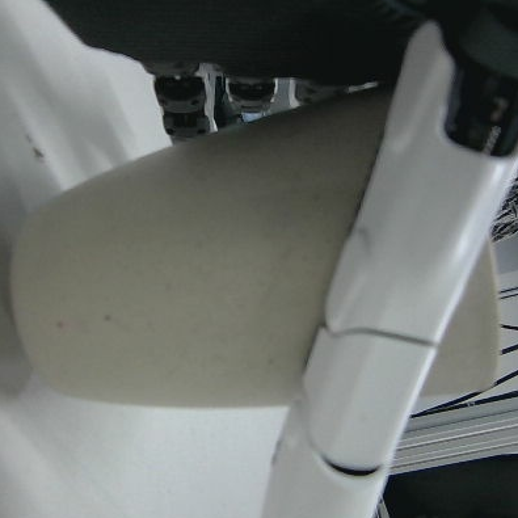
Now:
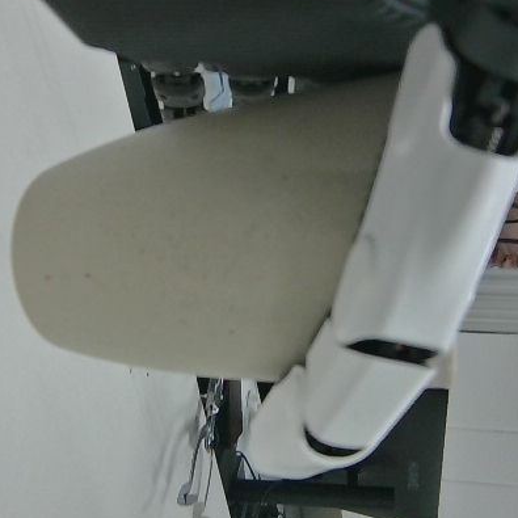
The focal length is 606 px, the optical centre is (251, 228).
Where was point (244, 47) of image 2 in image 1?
on the gripper
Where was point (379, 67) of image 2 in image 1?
on the gripper
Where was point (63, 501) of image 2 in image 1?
out of view
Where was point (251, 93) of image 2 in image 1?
on the gripper
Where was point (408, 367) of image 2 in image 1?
moved
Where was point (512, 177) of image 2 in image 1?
on the gripper
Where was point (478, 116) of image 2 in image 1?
on the gripper
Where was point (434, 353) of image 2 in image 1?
on the gripper
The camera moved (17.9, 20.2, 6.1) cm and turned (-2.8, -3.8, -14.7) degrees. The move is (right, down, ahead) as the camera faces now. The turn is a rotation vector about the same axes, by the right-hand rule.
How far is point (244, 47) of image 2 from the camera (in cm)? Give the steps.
In image 1: it moves with the camera, so can't triangulate
Depth by eye ≈ 10.5 cm
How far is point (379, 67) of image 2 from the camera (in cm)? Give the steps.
In image 1: it moves with the camera, so can't triangulate
Depth by eye ≈ 11.2 cm
